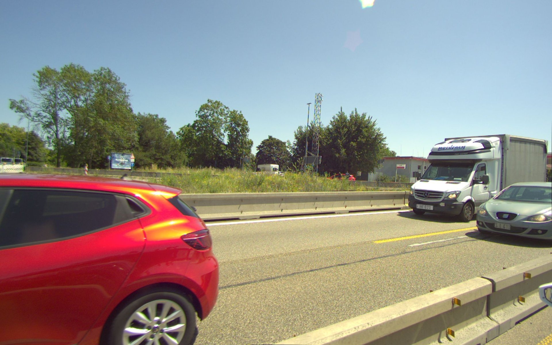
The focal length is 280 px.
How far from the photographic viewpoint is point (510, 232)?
772cm

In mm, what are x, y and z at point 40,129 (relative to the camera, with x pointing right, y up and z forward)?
(-42420, 7664, 50502)

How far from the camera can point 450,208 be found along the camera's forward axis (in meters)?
10.1

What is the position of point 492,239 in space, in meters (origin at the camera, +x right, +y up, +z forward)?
(5.20, -1.50, 6.87)

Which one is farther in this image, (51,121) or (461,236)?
(51,121)

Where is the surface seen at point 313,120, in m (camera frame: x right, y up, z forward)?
(4.86, 7.10, 39.03)

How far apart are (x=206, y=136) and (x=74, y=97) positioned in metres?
23.3

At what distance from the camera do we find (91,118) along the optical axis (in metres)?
47.1

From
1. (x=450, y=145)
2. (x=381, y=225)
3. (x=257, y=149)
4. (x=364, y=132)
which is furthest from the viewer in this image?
(x=257, y=149)

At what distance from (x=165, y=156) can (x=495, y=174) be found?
62.1 metres

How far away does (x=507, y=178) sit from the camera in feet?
37.2

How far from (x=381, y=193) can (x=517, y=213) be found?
18.1ft

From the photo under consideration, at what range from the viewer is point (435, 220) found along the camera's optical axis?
31.2 ft

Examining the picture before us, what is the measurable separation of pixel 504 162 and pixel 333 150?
23710 millimetres

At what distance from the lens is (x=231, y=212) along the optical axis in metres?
2.65

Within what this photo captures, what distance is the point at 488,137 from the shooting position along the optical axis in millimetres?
11015

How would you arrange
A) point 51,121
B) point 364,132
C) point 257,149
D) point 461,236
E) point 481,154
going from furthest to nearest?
point 257,149 > point 51,121 > point 364,132 > point 481,154 > point 461,236

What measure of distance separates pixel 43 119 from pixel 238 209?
64.5m

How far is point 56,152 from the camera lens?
5102 cm

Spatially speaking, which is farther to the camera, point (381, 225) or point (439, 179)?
point (439, 179)

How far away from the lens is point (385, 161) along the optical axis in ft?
166

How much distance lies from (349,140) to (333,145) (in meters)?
2.12

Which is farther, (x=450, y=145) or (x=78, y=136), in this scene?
(x=78, y=136)
